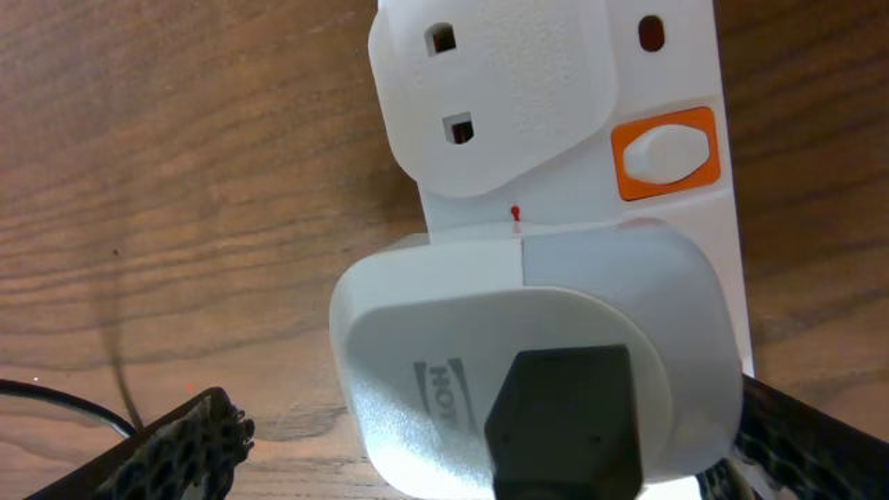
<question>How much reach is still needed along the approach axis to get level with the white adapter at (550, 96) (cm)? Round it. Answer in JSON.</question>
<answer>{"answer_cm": 2}</answer>
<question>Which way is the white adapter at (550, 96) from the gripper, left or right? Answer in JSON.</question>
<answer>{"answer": "right"}</answer>
